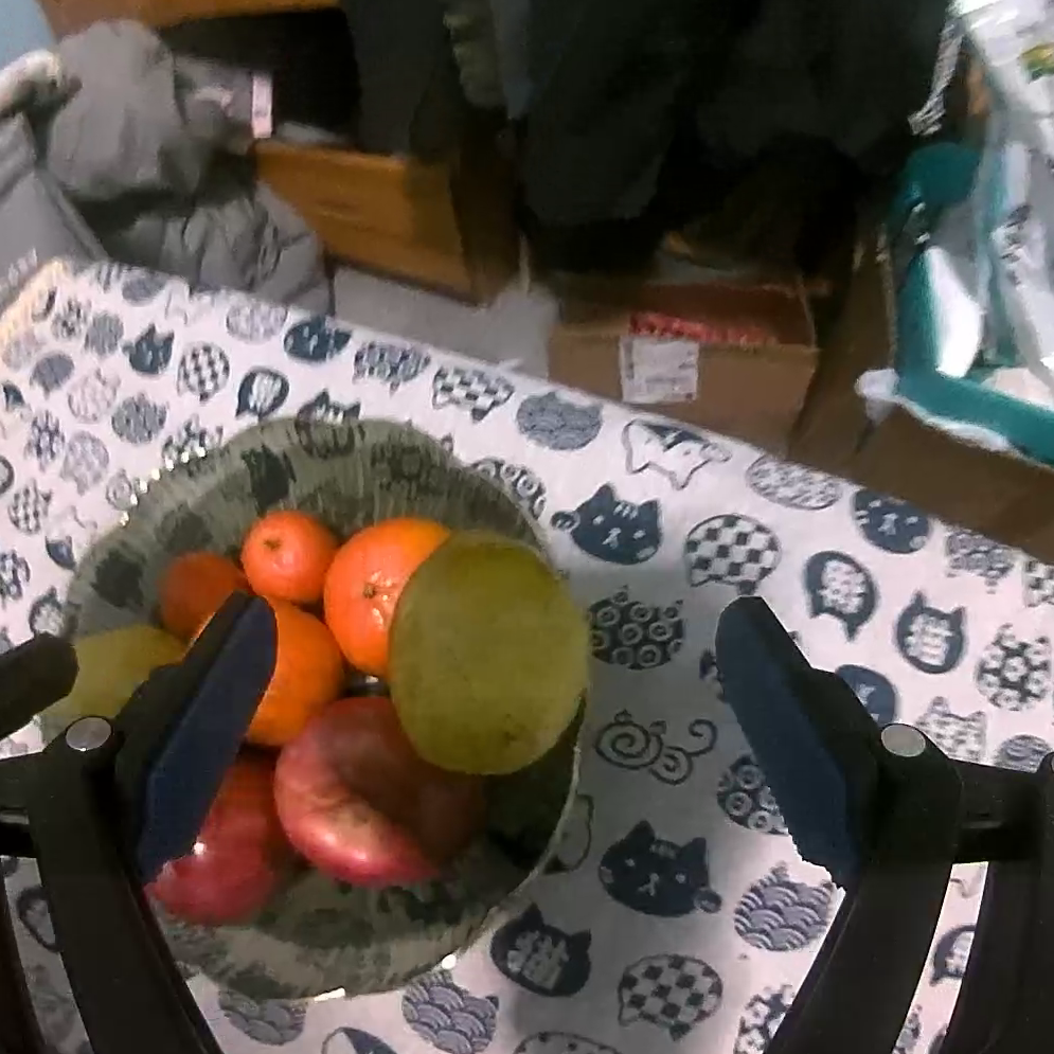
Can I get the width of the pear @ x=488, y=635? -> Around 2.3 in
If I'm looking through this camera, how far away is the pear @ x=488, y=635? -> Around 6.7 in
From the camera's point of view, which is nearer: the apple @ x=376, y=816 or the small orange @ x=376, y=563? -> The apple
Say how far the apple @ x=376, y=816 is from the bowl @ x=323, y=935. -> Around 3.8 in
